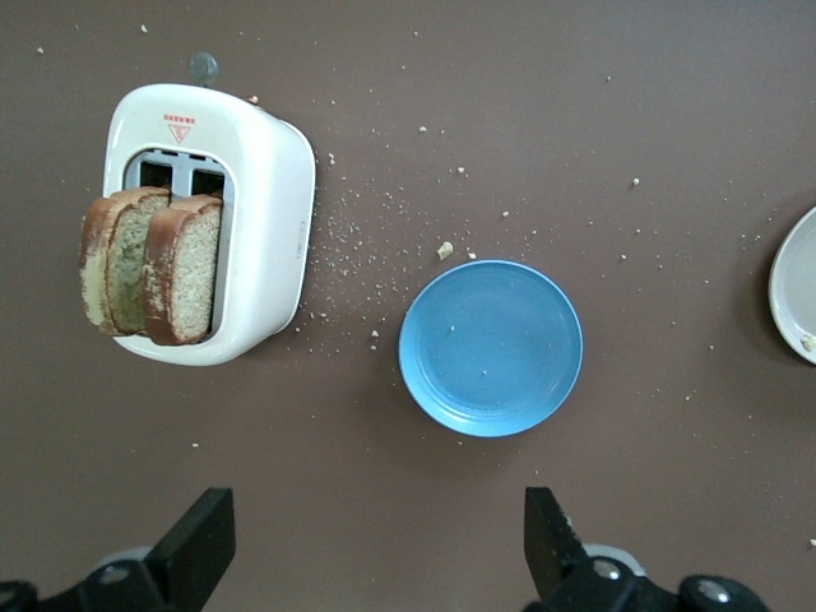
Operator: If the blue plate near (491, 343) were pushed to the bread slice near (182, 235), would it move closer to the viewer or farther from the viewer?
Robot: closer
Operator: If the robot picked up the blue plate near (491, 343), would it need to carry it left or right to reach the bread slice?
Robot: left
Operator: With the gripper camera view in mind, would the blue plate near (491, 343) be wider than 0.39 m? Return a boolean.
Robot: false
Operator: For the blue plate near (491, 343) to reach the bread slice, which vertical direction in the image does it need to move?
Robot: up
